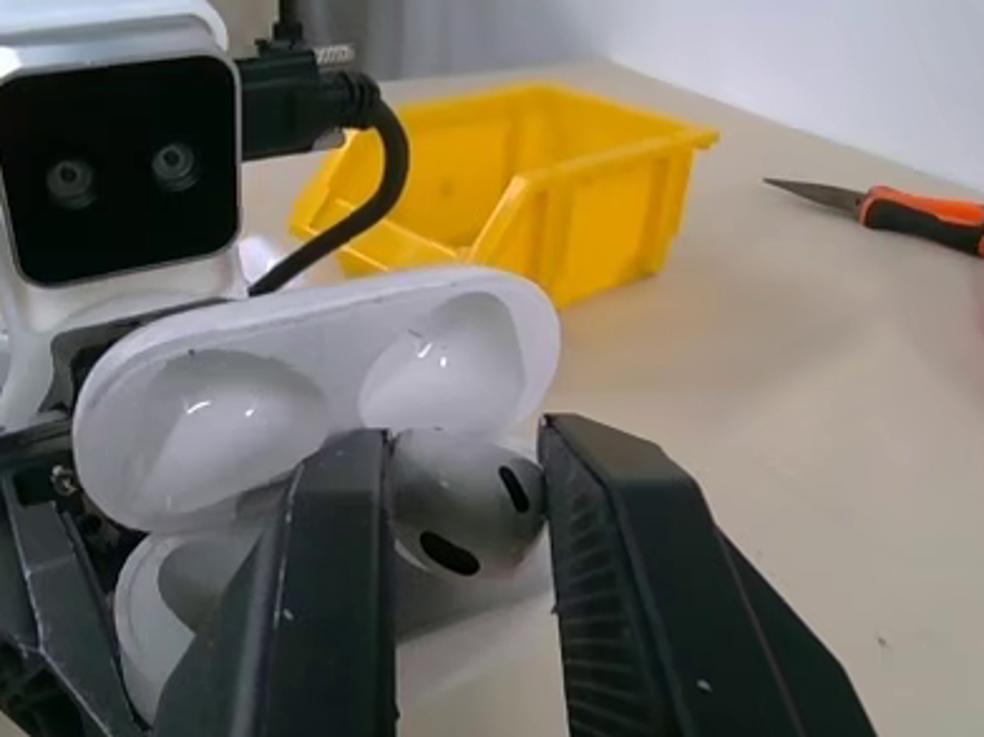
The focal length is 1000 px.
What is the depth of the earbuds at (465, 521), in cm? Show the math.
Actual span ~ 1.3 cm
Edges: (461, 574), (472, 441)
Apparent span = sqrt((472 - 461)**2 + (574 - 441)**2) = 133 px
Distance from the camera = focal length * actual span / apparent span = 1000 * 1.3 / 133 = 9.8 cm
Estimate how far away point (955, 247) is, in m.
0.563
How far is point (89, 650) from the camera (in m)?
0.123
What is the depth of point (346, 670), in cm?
6.2
